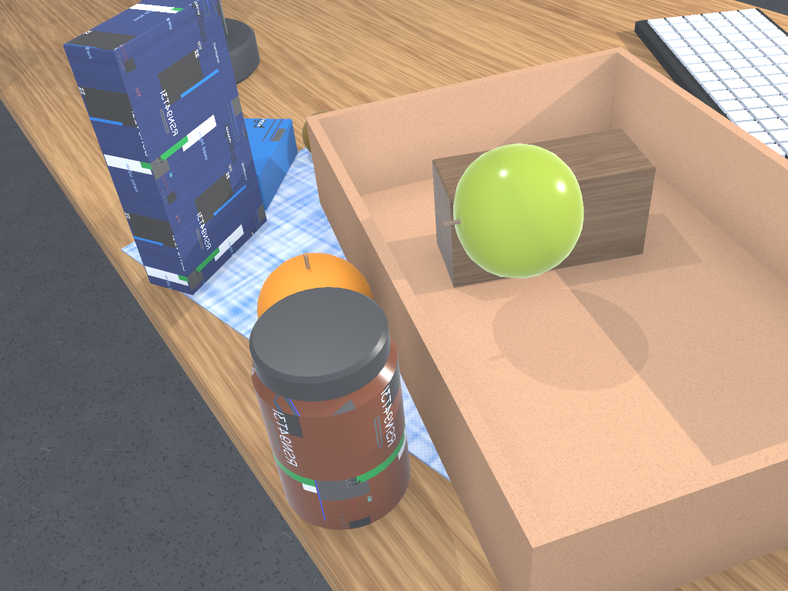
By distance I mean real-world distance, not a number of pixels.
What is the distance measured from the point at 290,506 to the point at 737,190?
13.93 inches

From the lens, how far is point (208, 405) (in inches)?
19.47

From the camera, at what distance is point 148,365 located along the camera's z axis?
5.382 feet

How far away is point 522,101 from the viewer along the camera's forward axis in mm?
614

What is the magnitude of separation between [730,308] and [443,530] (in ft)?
0.774

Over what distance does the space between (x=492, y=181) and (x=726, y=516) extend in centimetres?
19.8

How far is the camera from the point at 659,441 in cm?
41.1

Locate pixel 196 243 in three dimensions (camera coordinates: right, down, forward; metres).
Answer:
(-0.135, -0.036, 0.533)

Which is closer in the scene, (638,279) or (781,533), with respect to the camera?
(781,533)

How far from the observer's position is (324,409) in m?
0.330

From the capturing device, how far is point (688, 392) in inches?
17.14

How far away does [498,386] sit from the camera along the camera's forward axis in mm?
450

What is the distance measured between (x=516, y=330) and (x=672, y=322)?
9.5 cm

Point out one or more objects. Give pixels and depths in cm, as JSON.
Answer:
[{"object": "box", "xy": [171, 135], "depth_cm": 48.7}]

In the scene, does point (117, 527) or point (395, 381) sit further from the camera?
point (117, 527)

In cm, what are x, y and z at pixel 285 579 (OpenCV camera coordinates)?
(-17.3, 45.2, 123.6)

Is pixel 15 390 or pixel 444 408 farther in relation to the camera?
pixel 15 390

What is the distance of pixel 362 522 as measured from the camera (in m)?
0.383
